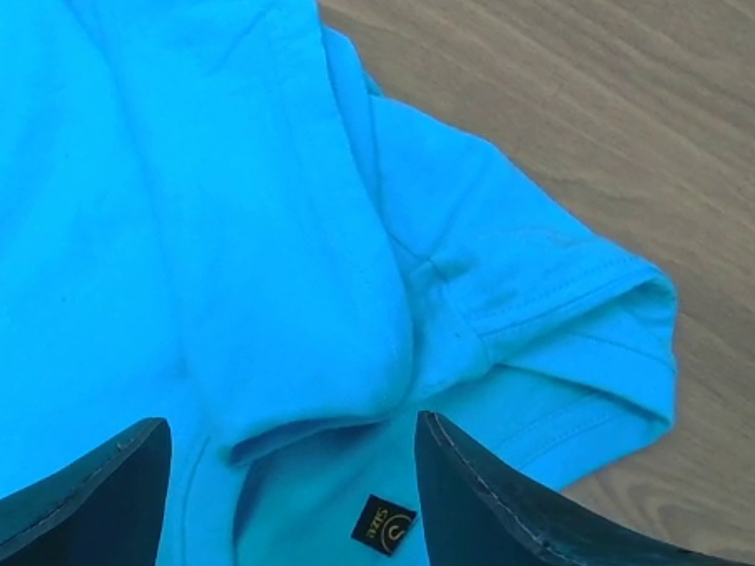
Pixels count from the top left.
Query: If I flick the cloth near column 97, row 191 sideways toward whichever left-or-right border of the image is farthest, does it go left or right?
Result: right
Query: Would panning the wrist camera slightly right bring the cloth near column 97, row 191 nearer the image centre?
Result: no
